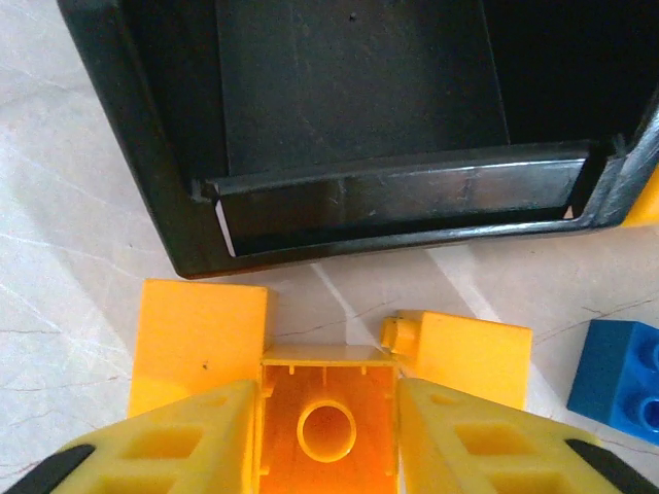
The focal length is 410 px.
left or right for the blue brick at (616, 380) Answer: Right, no doubt.
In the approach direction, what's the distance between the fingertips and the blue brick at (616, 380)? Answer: About 0.019 m along the axis.
